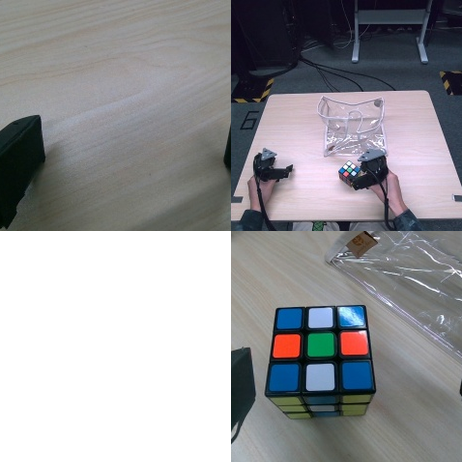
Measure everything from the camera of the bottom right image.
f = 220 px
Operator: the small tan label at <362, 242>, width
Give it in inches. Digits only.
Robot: 0.7
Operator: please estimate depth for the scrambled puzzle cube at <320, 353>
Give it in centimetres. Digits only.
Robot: 12.0
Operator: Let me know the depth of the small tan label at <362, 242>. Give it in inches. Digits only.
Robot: 8.3
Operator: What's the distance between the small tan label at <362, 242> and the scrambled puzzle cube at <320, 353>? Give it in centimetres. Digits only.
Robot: 13.9
